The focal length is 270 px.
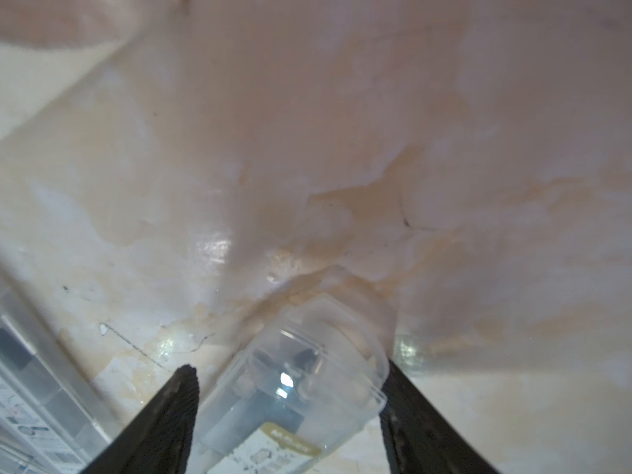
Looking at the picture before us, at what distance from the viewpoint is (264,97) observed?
2.40 inches

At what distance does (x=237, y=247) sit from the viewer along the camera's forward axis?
0.08 metres

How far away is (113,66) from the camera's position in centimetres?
5.8

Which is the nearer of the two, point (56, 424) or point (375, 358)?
point (375, 358)

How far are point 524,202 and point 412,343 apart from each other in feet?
0.17

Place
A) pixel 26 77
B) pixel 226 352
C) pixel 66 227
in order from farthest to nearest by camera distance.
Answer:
pixel 226 352, pixel 66 227, pixel 26 77

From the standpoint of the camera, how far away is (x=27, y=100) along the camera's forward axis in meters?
0.06

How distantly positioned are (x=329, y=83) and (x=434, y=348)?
84mm

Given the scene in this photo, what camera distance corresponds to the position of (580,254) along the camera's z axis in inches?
2.98

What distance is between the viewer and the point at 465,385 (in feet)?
0.33

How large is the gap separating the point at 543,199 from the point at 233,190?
0.08 meters

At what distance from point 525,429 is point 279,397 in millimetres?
96

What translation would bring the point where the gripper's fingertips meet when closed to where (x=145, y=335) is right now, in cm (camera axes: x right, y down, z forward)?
(-6.1, -1.0, 0.8)

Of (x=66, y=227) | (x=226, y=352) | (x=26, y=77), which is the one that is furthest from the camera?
(x=226, y=352)

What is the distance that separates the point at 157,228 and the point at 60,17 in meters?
0.05

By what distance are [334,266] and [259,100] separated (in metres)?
0.05

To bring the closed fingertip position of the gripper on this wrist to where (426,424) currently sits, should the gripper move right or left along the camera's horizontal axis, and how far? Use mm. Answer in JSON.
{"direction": "right", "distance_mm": 37}

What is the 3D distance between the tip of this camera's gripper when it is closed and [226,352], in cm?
2.8

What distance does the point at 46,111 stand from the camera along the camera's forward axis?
6.3 cm

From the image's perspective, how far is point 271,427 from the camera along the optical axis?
0.08 meters

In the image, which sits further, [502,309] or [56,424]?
[56,424]

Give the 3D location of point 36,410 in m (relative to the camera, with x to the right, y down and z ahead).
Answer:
(-0.125, 0.073, 0.107)

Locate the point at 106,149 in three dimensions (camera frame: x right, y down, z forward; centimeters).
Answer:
(-5.8, -2.3, 6.7)

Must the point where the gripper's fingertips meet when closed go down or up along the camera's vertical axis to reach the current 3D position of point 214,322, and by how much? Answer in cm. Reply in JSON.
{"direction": "up", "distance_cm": 1.9}

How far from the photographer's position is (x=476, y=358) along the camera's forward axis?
95 mm

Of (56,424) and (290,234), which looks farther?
(56,424)

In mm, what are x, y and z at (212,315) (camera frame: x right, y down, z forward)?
(-39, 27, 95)
